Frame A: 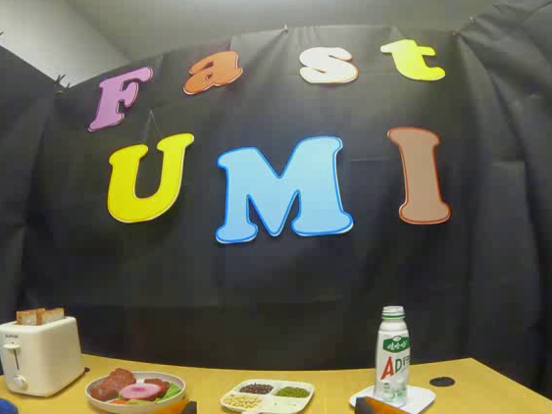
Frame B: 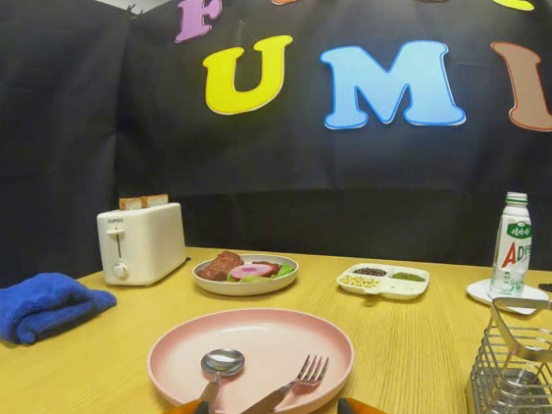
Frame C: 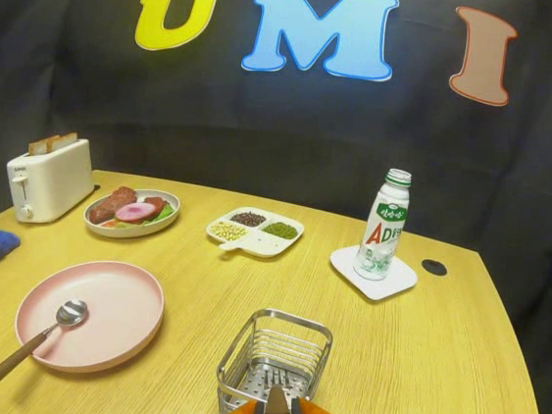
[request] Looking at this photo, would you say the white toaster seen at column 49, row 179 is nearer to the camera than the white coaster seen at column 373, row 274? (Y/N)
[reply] N
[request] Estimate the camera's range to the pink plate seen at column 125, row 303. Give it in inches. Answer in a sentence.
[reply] The distance between the lens and the pink plate seen at column 125, row 303 is 14.9 inches.
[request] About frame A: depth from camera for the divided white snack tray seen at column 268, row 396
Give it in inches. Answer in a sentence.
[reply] From where the picture was taken, the divided white snack tray seen at column 268, row 396 is about 18.5 inches away.
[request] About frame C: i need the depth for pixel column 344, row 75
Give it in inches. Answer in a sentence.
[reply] The distance between the camera and pixel column 344, row 75 comes out to 25.2 inches.
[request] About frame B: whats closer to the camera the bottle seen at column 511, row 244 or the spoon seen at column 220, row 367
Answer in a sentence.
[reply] Of the two, the bottle seen at column 511, row 244 and the spoon seen at column 220, row 367, the one nearest the camera is the spoon.
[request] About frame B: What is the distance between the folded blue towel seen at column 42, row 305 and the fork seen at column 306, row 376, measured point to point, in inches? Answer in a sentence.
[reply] Taking depth into account, the folded blue towel seen at column 42, row 305 and the fork seen at column 306, row 376 are 14.7 inches apart.
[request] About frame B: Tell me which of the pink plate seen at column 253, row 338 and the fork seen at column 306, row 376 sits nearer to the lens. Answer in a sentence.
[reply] Between the fork seen at column 306, row 376 and the pink plate seen at column 253, row 338, the nearer to the camera turns out to be the fork.
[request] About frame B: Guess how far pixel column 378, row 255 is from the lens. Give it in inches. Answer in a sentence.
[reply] The distance between the lens and pixel column 378, row 255 is 30.2 inches.
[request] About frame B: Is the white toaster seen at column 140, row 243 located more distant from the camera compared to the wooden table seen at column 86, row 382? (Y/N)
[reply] Y
